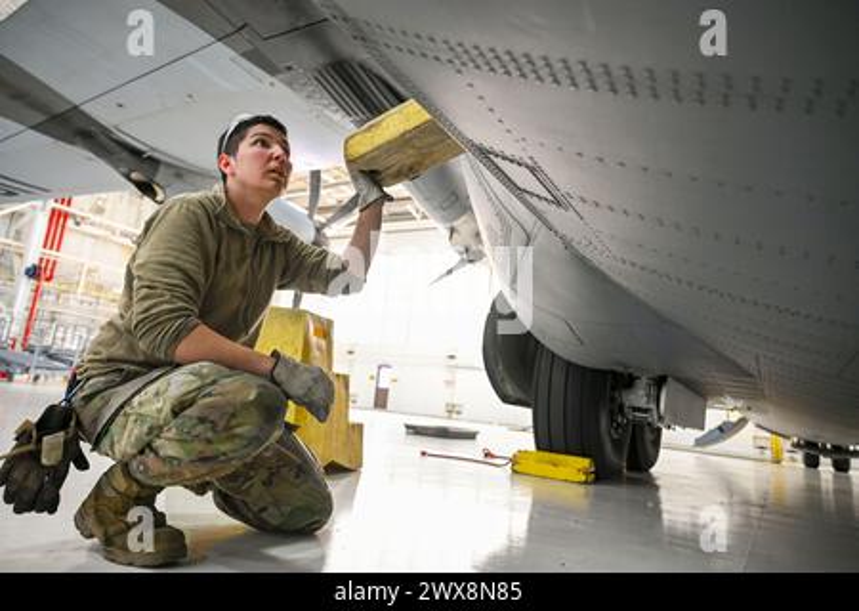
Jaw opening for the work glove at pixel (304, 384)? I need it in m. 0.10 meters, roughly.
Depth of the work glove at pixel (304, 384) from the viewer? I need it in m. Depth: 1.62 meters.
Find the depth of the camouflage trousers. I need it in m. Its depth is about 1.55 meters.
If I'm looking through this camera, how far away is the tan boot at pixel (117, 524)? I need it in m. It's 1.60 meters away.
